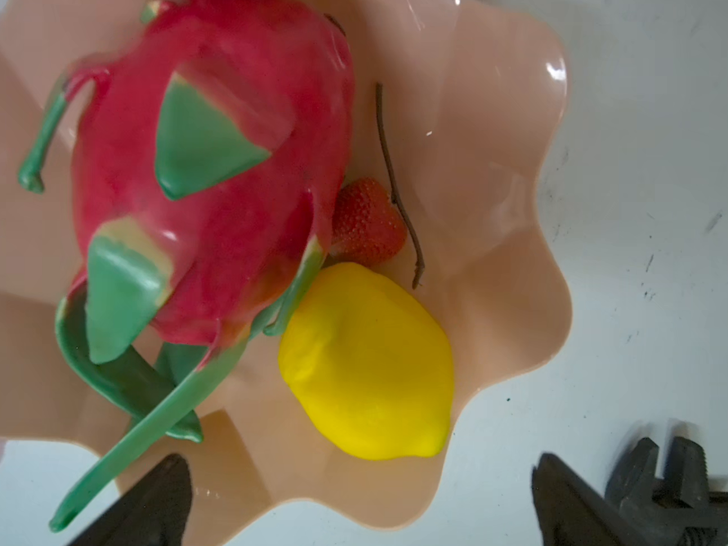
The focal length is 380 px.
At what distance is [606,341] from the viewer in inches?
9.37

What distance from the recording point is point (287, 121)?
4.53 inches

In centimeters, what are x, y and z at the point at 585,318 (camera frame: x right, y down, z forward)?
(13.4, 2.5, 23.4)

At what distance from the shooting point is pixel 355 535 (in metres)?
0.24

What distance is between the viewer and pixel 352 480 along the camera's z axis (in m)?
0.17

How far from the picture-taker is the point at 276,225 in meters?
0.12

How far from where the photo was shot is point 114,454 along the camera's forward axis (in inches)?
4.95

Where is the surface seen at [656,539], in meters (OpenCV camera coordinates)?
(0.188, 0.160, 0.253)

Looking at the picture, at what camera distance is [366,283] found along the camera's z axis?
164 millimetres

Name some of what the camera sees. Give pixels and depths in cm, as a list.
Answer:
- thin twig (393,185): 18.0 cm
- peach plate (480,107): 16.2 cm
- lemon (362,359): 15.6 cm
- small strawberry (362,220): 16.8 cm
- black adjustable wrench (667,493): 24.8 cm
- dragon fruit (216,177): 10.3 cm

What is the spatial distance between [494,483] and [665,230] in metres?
0.18

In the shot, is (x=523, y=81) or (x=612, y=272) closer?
(x=523, y=81)

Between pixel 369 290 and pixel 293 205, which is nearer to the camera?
pixel 293 205

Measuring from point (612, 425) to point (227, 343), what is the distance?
24.5 centimetres

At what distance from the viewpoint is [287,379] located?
6.36 inches

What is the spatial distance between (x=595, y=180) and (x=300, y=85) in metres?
0.18

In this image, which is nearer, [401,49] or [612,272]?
[401,49]

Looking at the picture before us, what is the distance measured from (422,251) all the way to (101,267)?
139 millimetres
